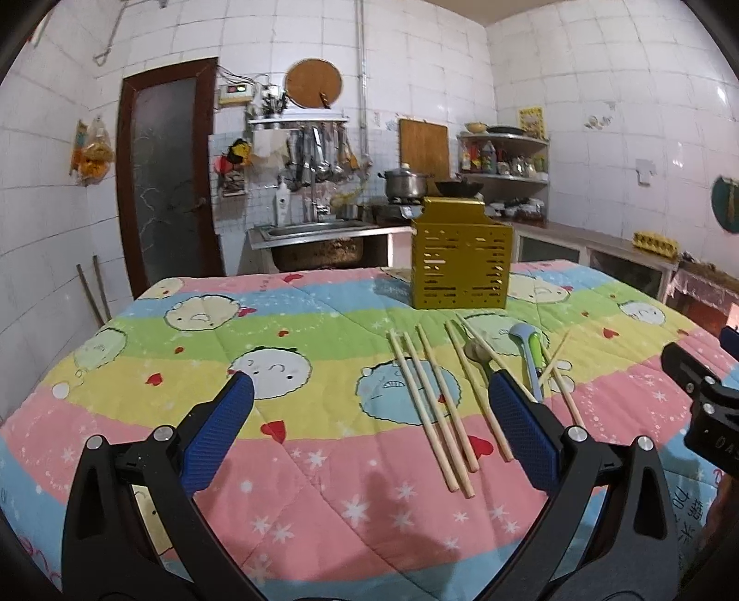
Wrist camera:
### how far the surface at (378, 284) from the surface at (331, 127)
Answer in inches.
56in.

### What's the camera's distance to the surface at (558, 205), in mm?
1774mm.

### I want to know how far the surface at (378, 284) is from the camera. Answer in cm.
51cm.

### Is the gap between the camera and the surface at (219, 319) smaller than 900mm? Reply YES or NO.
YES.

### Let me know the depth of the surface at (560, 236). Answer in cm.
133cm.

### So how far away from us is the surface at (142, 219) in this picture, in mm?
1244mm.

